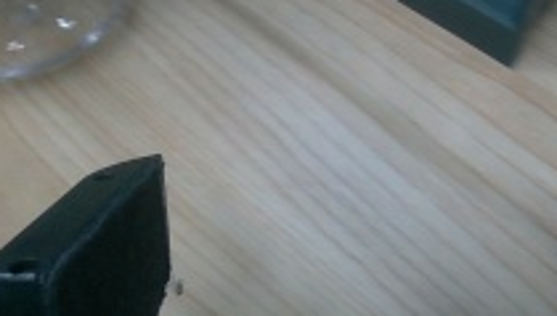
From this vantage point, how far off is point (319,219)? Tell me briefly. Along the camera's viewing axis, point (319,219) is 140 mm out.
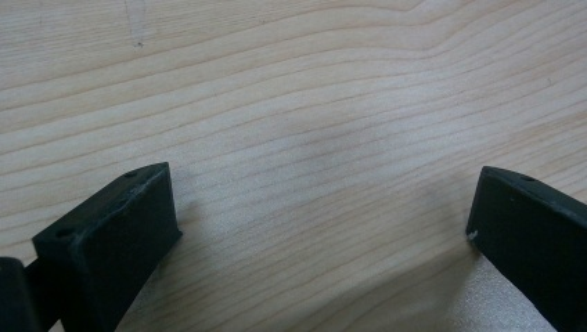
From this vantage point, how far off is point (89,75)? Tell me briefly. Along the camera's viewing axis, point (89,75) is 133 mm out.
